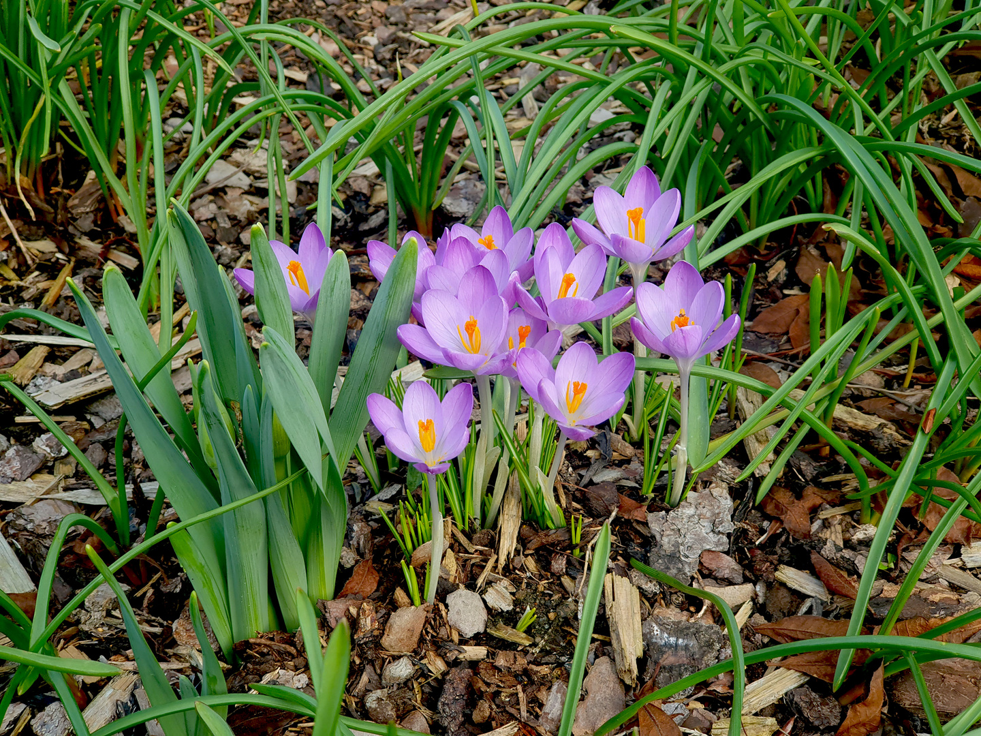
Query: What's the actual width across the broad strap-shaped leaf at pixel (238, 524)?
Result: 0.6 in
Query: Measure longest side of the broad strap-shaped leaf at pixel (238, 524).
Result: 3.9 in
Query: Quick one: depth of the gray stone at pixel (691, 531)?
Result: 16.9 in
